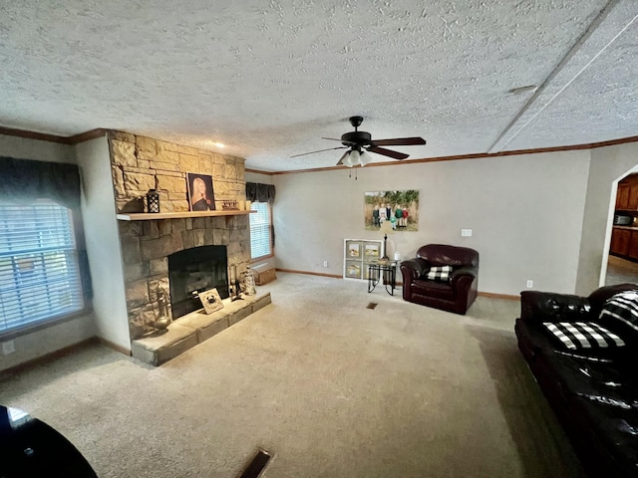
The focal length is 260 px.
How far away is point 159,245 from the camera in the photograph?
313 cm

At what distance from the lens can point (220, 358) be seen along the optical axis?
9.23 ft

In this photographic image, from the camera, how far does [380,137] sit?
3.21 meters

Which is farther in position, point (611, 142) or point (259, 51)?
point (611, 142)

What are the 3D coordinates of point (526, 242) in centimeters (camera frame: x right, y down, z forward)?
(336, 6, 420)

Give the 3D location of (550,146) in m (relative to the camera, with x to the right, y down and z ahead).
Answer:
(3.40, -1.35, 3.80)

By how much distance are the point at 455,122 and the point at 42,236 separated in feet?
14.9

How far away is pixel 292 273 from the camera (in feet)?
20.7

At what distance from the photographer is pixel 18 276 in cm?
265

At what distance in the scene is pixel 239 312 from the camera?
369 cm

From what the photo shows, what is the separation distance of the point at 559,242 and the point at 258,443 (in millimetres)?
4899

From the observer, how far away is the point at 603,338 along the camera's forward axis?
2.04m

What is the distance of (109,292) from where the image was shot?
9.84 feet

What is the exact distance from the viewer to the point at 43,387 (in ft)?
7.90

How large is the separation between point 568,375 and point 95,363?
425 cm

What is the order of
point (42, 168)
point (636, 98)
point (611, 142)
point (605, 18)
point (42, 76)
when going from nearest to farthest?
point (605, 18)
point (42, 76)
point (636, 98)
point (42, 168)
point (611, 142)

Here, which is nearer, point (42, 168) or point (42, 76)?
point (42, 76)

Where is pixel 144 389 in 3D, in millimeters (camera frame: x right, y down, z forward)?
(-1590, 1373, 2355)

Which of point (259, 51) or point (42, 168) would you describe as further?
point (42, 168)

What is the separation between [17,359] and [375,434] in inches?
142

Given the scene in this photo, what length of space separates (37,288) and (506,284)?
6.43 meters

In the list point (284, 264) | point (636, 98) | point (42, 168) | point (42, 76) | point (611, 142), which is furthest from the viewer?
point (284, 264)

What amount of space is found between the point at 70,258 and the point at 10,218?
2.10 ft
